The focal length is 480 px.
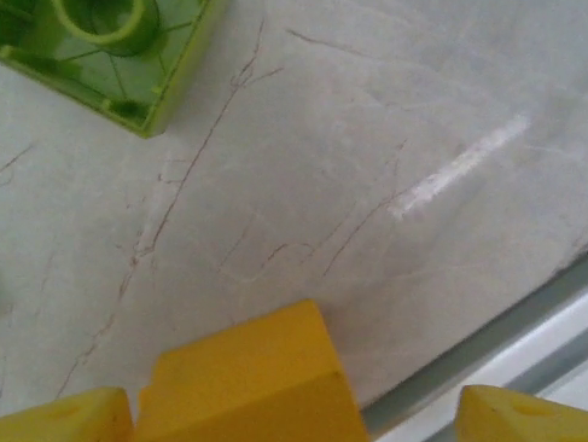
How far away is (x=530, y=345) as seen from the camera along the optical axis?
0.117 meters

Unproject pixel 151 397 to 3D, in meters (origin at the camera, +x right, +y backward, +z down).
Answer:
(-0.028, -0.090, 0.034)

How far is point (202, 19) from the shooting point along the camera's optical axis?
7.3 cm

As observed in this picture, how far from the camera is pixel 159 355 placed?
0.106 metres

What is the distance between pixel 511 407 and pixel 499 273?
0.131ft

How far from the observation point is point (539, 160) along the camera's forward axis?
0.350ft

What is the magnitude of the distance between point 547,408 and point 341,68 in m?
0.073

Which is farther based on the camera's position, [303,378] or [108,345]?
[108,345]

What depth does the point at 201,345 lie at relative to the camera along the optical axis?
10.4 centimetres

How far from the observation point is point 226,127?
98 millimetres

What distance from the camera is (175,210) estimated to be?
3.93 inches

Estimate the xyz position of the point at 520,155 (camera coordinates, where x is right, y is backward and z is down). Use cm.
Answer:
(5.1, -10.6, -1.5)

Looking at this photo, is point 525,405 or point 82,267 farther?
point 82,267

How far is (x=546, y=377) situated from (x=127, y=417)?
10.1 cm

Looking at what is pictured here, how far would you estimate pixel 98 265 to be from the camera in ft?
0.330

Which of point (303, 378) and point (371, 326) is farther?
point (371, 326)
